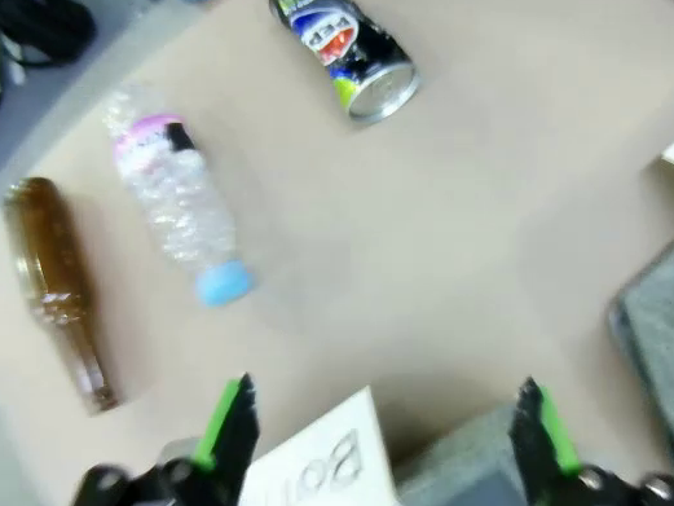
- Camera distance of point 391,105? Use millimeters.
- 297 mm from the camera.
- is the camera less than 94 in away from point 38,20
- Yep.
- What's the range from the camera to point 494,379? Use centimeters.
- Maybe 27.0 cm.
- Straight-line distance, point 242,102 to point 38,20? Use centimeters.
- Close to 155.0 cm.
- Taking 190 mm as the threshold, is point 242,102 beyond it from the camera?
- Yep.
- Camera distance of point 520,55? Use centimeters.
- Somewhere near 28.2 cm.
